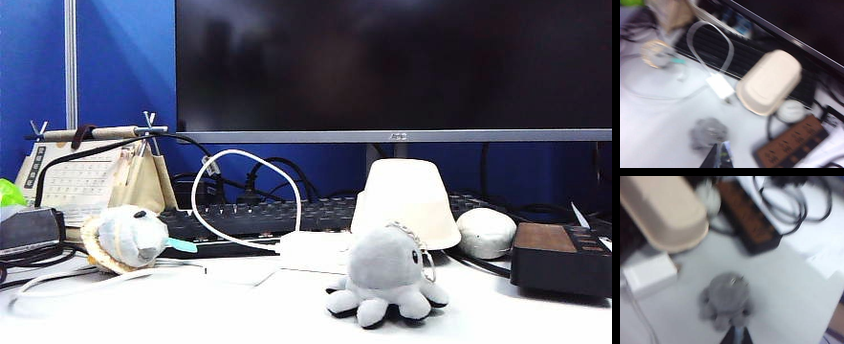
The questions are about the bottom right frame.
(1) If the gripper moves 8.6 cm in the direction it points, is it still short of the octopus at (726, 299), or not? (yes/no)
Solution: yes
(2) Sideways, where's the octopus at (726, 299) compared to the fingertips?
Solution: left 4.7 cm
